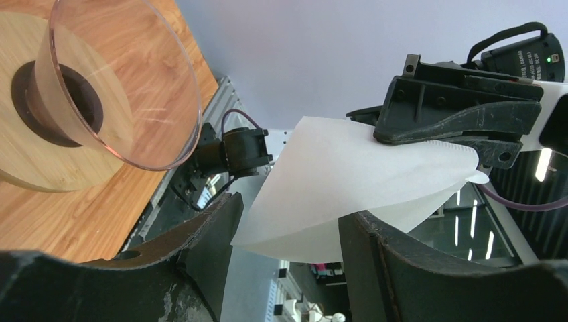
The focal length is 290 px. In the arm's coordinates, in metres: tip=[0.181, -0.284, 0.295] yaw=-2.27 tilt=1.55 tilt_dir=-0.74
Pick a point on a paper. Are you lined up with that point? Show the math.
Paper: pixel (339, 174)
Where the gripper would land if lowered vertically: (286, 197)
Offset right in the image ≈ 0.005 m
Offset up in the image ≈ 0.011 m
Image right, in the arm's axes = (cos(yaw), sin(yaw)) = (cos(-2.27), sin(-2.27)) = (-0.644, -0.765)
Image up, in the arm's axes = (-sin(yaw), cos(yaw)) = (0.765, -0.644)
Move = offset right · image right + offset up · image up = 0.005 · (-0.644, -0.765) + 0.011 · (0.765, -0.644) = (0.005, -0.011) m
Target = tip + move = (0.181, -0.284) + (0.005, -0.011) = (0.186, -0.295) m
Distance to move = √(0.005² + (-0.011)²) = 0.012 m
Lined up (within 0.02 m)? 0.012 < 0.02, so yes
